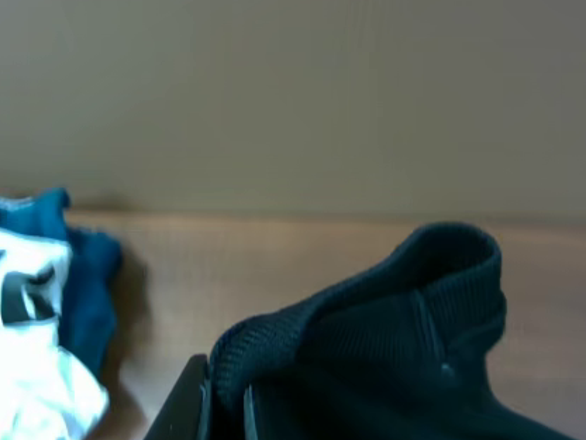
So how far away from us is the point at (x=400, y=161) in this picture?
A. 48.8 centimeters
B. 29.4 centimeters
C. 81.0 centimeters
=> A. 48.8 centimeters
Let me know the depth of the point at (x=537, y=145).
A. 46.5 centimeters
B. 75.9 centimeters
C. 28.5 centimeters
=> A. 46.5 centimeters
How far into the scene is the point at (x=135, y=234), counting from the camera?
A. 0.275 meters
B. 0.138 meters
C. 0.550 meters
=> C. 0.550 meters
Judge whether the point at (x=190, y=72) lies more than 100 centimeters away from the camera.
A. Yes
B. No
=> B. No
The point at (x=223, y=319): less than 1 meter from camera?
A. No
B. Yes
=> B. Yes
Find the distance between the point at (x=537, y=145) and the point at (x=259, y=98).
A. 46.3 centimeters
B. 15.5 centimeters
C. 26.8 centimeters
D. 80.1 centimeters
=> C. 26.8 centimeters
